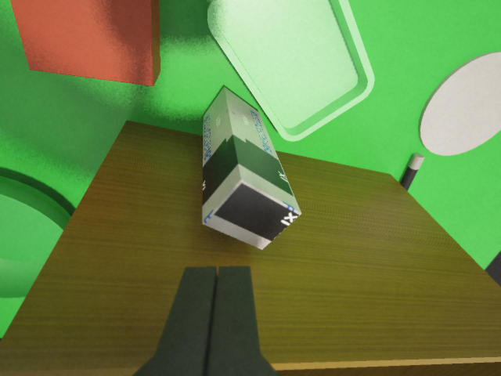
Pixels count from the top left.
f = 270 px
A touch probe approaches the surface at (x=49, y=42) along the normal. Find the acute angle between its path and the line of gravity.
0 deg
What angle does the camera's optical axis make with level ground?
52 deg
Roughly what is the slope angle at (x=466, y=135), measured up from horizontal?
0 deg
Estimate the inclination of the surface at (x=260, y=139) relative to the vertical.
0 deg
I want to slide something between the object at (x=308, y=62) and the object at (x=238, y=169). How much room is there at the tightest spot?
0.5 centimetres
